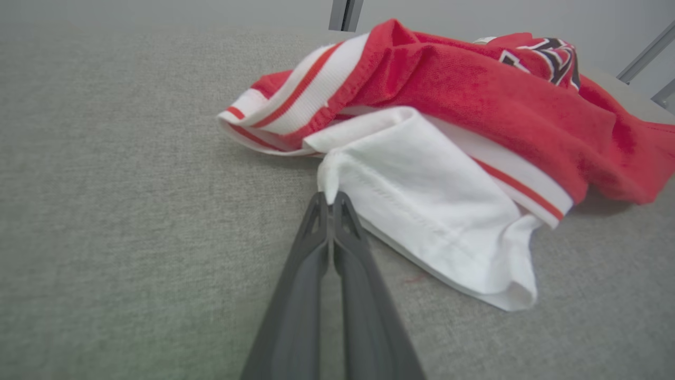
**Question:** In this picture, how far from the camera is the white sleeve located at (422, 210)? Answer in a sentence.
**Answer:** The white sleeve located at (422, 210) sits 10.2 centimetres from the camera.

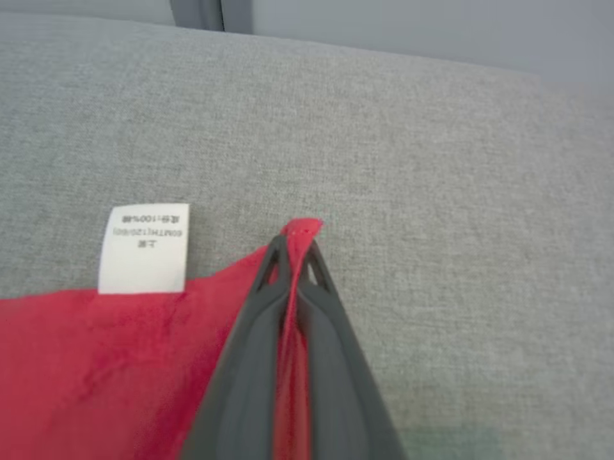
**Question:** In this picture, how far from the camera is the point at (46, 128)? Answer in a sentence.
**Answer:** The point at (46, 128) sits 13.0 centimetres from the camera.

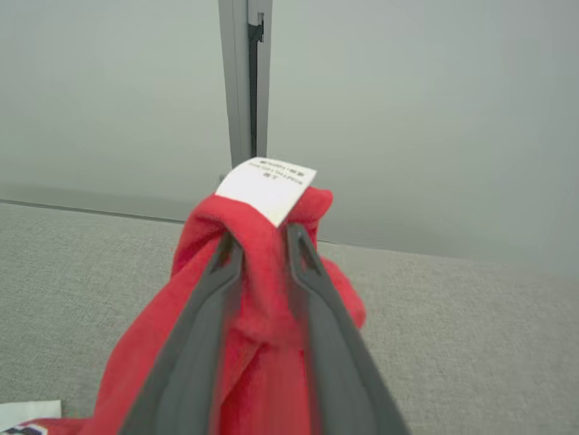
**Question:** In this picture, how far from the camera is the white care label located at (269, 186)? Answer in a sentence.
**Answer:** The white care label located at (269, 186) sits 10.2 centimetres from the camera.

